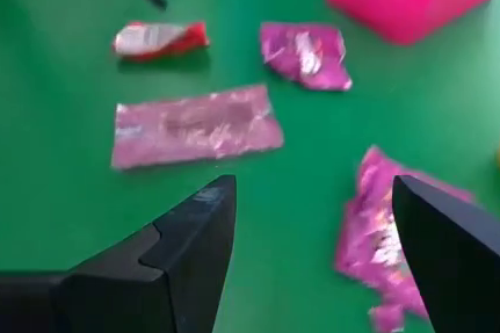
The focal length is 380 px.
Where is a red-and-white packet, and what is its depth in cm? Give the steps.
Pixel: (159, 36)
Opposite edges: (114, 41), (208, 41)
Size in pixels = 208 - 114 = 94 px
Physical size: about 7.6 cm
Distance from the camera = focal length * physical size / size in pixels = 380 * 7.6 / 94 = 30.7 cm
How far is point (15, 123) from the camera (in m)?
0.269
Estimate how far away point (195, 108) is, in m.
0.279
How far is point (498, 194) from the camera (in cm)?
24.1
